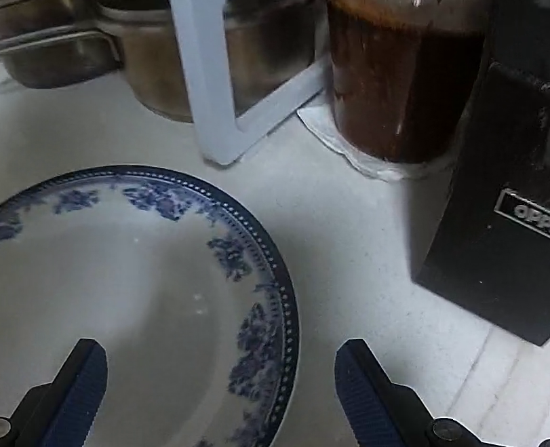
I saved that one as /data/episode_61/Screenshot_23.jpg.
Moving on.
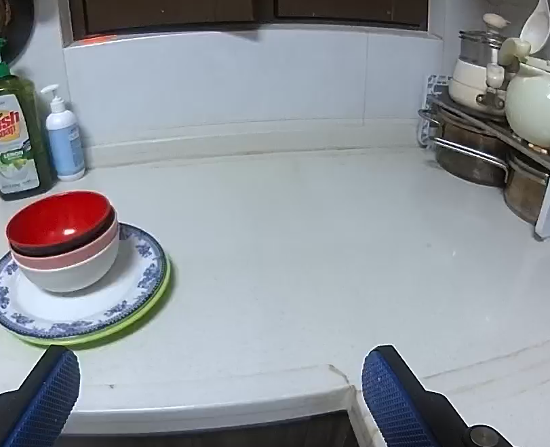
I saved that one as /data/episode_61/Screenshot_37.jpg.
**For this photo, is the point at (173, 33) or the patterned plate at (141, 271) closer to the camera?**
the patterned plate at (141, 271)

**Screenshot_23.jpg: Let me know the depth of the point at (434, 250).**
179 millimeters

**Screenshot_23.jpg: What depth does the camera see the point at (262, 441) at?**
139 millimeters

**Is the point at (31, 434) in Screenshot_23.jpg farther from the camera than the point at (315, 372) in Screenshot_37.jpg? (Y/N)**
N

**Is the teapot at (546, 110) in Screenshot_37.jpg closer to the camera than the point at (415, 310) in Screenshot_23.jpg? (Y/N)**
N

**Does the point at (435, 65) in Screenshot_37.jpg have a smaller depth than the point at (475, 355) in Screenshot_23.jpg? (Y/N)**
N

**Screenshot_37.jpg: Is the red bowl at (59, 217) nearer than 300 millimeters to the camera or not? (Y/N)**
N

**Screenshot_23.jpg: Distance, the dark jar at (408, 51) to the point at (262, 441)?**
192 millimeters

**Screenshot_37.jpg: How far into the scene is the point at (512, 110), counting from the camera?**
557 millimeters

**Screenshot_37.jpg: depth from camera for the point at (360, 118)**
818 millimeters

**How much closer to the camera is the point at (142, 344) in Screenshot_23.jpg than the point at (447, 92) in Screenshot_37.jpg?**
590 millimeters

